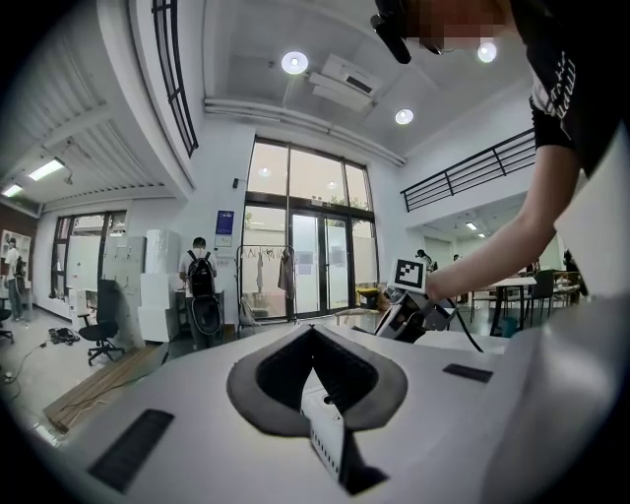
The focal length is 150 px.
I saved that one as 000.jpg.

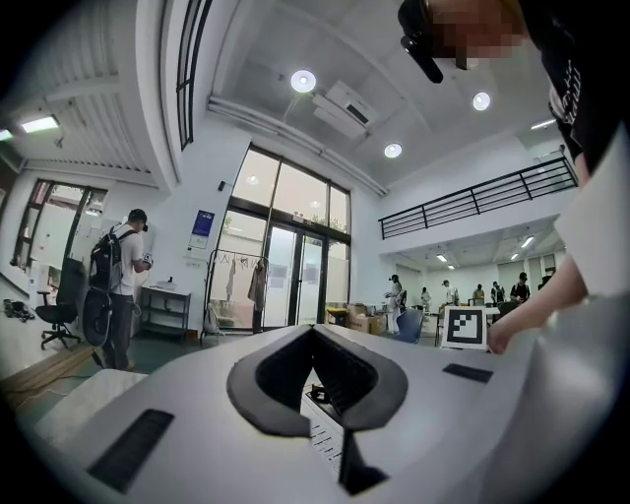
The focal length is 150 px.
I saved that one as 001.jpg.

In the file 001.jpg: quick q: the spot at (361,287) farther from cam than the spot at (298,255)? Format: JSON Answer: {"answer": true}
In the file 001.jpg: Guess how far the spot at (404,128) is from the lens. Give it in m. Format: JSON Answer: {"answer_m": 3.12}
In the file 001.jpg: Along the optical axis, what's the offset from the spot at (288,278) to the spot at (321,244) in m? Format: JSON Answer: {"answer_m": 0.63}
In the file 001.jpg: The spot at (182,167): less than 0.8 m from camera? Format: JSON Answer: {"answer": false}
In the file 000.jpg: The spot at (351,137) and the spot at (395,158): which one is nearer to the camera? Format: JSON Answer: {"answer": "spot at (351,137)"}
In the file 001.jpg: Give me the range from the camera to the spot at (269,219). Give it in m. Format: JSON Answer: {"answer_m": 3.02}
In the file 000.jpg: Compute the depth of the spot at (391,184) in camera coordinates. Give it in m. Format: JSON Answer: {"answer_m": 4.05}
